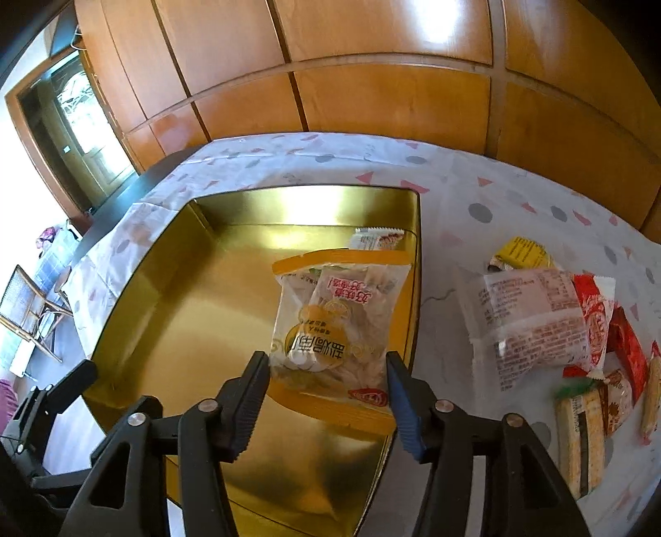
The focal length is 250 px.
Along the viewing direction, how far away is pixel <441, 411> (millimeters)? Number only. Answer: 71
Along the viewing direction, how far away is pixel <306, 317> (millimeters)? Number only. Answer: 117
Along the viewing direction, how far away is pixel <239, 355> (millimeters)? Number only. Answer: 203
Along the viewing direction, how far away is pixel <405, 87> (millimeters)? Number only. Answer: 312
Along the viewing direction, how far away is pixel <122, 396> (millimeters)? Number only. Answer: 191
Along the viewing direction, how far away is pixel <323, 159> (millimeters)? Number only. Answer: 359
